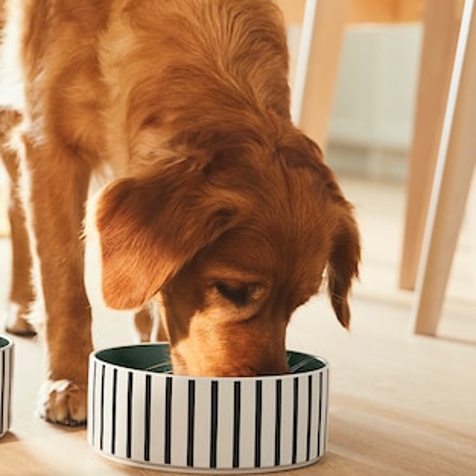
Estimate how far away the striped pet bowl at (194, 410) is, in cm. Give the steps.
Edge pixels: (87, 403), (328, 416)
Actual size ≈ 23.6 cm
Size in pixels = sqrt((328 - 87)^2 + (416 - 403)^2) = 241 px
Focal length ≈ 1450 px
Depth = focal length * actual size / size in pixels = 1450 * 23.6 / 241 = 142.0 cm
